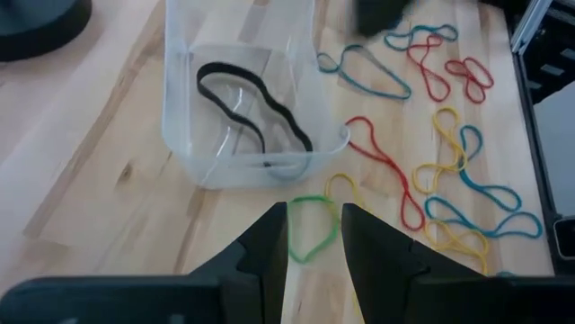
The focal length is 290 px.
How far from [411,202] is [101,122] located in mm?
316

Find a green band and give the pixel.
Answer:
(309, 236)

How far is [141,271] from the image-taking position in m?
0.226

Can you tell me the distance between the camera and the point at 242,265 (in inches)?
2.42

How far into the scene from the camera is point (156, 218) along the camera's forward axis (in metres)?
0.245

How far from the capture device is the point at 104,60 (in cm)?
29.7

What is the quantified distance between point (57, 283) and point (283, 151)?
26.1 centimetres

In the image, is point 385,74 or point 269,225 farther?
point 385,74

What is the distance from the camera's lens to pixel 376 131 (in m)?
0.336

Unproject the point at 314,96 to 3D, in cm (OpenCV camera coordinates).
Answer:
(2.9, -7.9, 33.8)

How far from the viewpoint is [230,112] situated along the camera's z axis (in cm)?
29.2

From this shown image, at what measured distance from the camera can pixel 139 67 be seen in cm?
30.3

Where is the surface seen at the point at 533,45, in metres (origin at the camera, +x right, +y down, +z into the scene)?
(0.463, -0.227, 0.548)

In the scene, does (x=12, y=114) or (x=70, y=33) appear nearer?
(x=12, y=114)

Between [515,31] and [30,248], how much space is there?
68.1cm

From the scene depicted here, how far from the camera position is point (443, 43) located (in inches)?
17.05

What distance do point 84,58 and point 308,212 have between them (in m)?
0.275

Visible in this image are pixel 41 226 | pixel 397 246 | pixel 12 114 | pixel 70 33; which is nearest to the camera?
pixel 397 246
